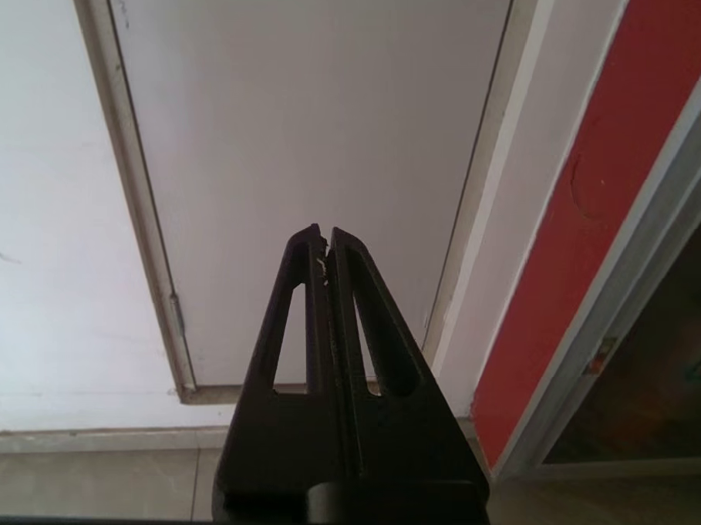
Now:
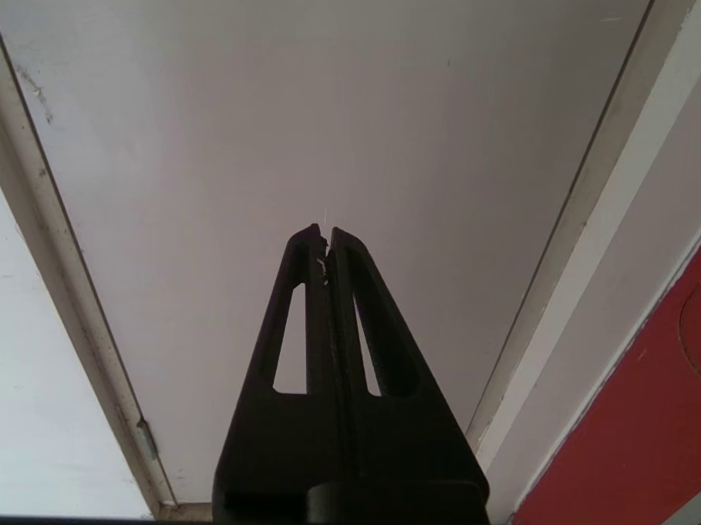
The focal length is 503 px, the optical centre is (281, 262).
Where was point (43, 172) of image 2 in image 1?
[118, 67]
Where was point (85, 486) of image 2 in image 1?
[124, 358]
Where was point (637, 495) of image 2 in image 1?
[550, 330]
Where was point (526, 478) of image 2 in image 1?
[481, 355]
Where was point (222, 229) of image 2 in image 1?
[242, 116]
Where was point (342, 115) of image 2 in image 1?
[326, 25]
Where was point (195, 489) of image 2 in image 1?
[212, 373]
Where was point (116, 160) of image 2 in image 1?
[170, 58]
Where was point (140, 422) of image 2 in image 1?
[172, 296]
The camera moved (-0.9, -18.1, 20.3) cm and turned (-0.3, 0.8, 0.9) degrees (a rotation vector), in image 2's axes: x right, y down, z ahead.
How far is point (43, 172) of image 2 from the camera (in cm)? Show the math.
Match in image 1: (118, 67)
Lens distortion: small
Without the rotation = (118, 67) rotated by (0.3, -0.8, -0.9) degrees = (107, 66)
Shift in y = 66 - 172 = -106 px
Pixels from centre = 66 - 262 = -196 px
Depth = (focal length * move down - pixels from centre * move ahead) / shift = (503 * (-18.1) - (-196) * 20.3) / (-106) = (-9104.3 - (-3978.8)) / (-106) = -5125.5 / (-106) = 48.4 cm
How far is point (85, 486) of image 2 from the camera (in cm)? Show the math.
Match in image 1: (124, 358)
Lens distortion: small
Without the rotation = (124, 358) rotated by (0.3, -0.8, -0.9) degrees = (118, 358)
Shift in y = 358 - 486 = -128 px
Pixels from centre = 358 - 262 = 96 px
Depth = (focal length * move down - pixels from centre * move ahead) / shift = (503 * (-18.1) - 96 * 20.3) / (-128) = (-9104.3 - 1948.8) / (-128) = -11053.1 / (-128) = 86.4 cm
